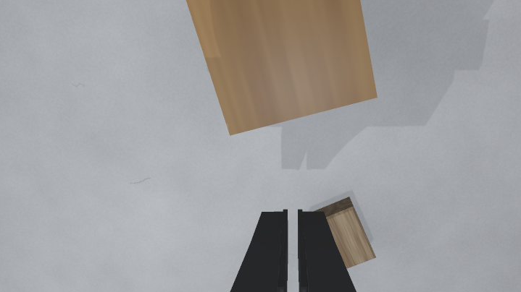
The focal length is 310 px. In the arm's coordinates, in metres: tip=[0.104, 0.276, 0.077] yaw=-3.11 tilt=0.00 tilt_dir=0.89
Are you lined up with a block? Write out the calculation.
Block: at (348, 233)
Where the gripper would land: (292, 180)
Error right in the image ≈ 0.023 m
Error up in the image ≈ -0.019 m
Image right, in the arm's axes = (cos(yaw), sin(yaw)) = (cos(-3.11), sin(-3.11)) = (-1.000, -0.032)
Image up, in the arm's axes = (-sin(yaw), cos(yaw)) = (0.032, -1.000)
Move = error right * image right + error up * image up = 0.023 * (-1.000, -0.032) + (-0.019) * (0.032, -1.000) = (-0.024, 0.018) m
Goal = tip + move = (0.104, 0.276) + (-0.024, 0.018) = (0.080, 0.294) m
Distance to move = sqrt((-0.024)^2 + 0.018^2) = 0.030 m
Lined up (within 0.02 m)? 0.030 >= 0.02, so no
